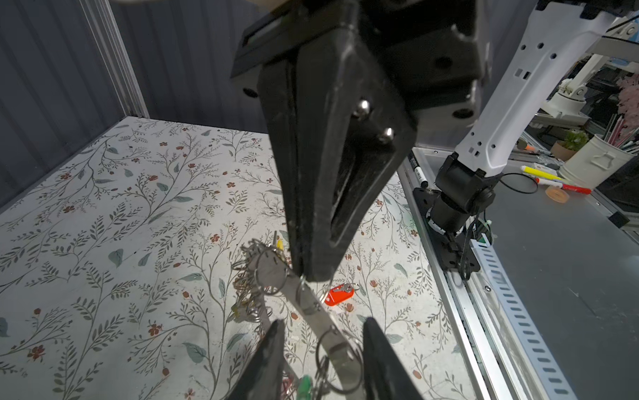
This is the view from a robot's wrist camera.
Find the depth of the surface at <419, 49>.
(A) 2.2 centimetres
(B) 8.2 centimetres
(C) 5.3 centimetres
(D) 3.4 centimetres
Answer: B
Is the surface at <599, 144> at a shallower depth than the surface at <378, 381>?
(A) Yes
(B) No
Answer: B
The surface at <88, 0> is it farther from camera than the surface at <161, 328>?
(A) No
(B) Yes
Answer: B
